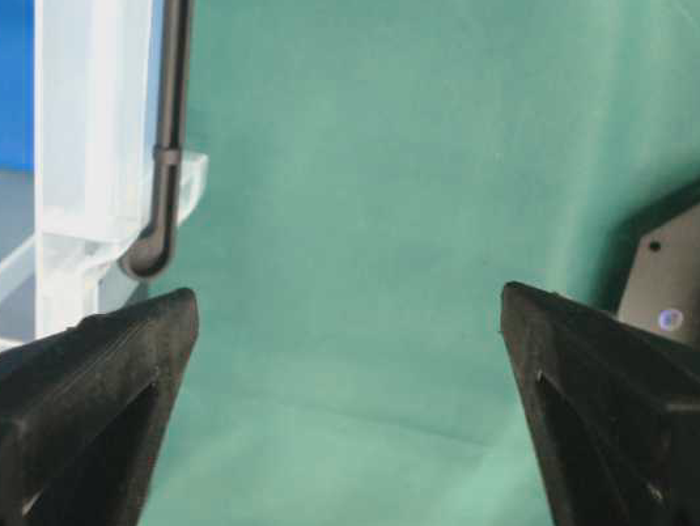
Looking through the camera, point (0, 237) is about 32.6 cm away.
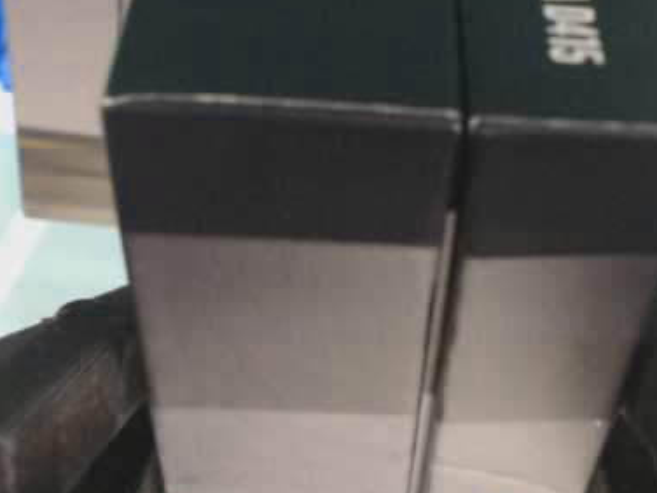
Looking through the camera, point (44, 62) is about 30.8 cm away.
